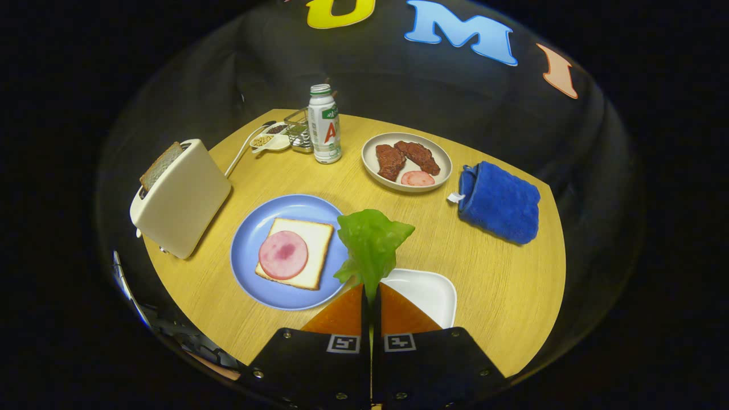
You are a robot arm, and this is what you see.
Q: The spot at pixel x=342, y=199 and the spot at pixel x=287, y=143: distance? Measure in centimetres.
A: The distance is about 27.6 centimetres.
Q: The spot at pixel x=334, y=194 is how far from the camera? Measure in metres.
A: Its depth is about 0.346 metres.
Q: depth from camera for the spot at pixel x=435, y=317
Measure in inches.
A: That's 7.8 inches.
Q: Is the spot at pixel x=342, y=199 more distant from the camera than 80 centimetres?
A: no
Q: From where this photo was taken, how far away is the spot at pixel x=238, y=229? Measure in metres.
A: 0.244 metres.
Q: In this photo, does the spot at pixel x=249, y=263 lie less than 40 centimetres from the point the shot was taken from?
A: yes
